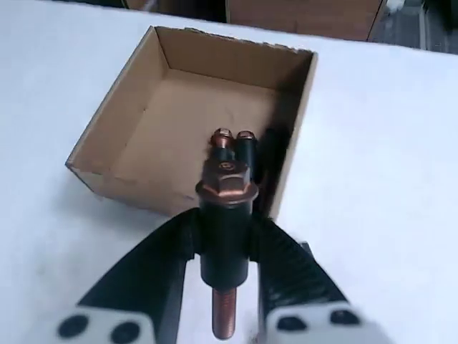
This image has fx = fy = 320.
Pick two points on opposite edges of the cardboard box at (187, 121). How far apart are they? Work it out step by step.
Physical span ~ 16.4 cm
Opposite edges: (166, 214), (209, 34)
Apparent span = sqrt((209 - 166)**2 + (214 - 34)**2) = 185 px
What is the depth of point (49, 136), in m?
0.306
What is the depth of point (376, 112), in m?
0.302
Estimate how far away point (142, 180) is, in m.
0.275
